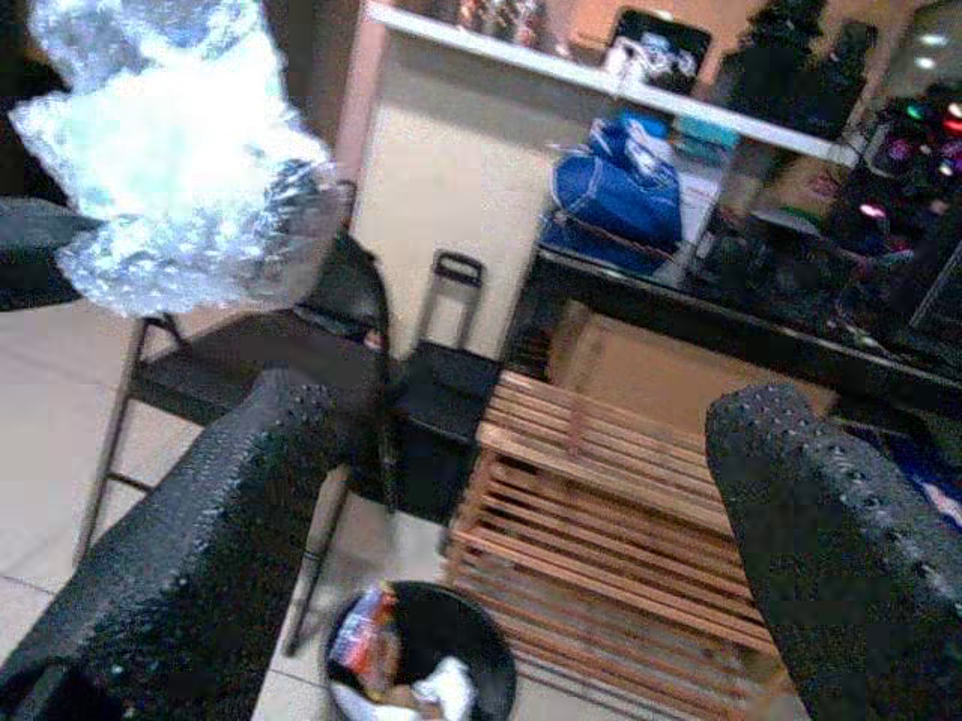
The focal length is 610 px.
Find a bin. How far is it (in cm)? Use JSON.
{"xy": [423, 661], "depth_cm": 84.9}
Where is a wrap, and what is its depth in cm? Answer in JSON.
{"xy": [166, 182], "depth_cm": 16.3}
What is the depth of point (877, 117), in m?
1.177
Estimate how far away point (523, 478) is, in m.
1.062
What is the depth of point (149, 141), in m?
0.167
